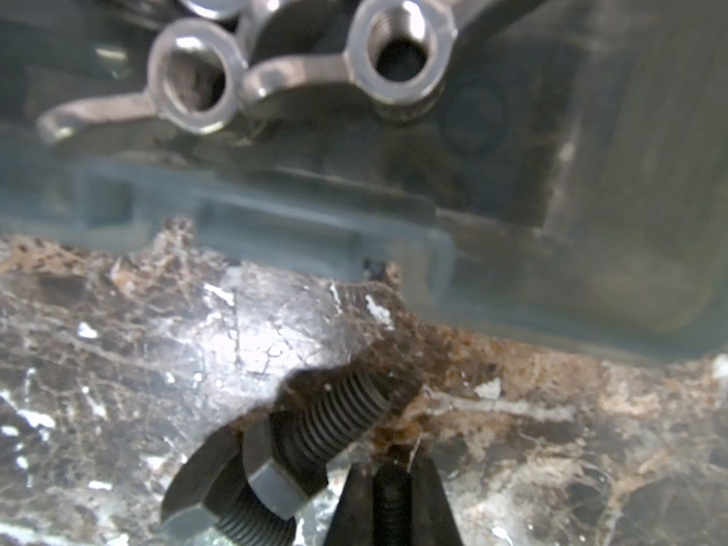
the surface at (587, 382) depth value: 4 in.
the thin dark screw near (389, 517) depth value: 3 in.
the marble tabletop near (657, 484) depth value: 4 in.
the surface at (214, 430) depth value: 4 in.
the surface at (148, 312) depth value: 4 in.
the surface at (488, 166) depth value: 3 in.
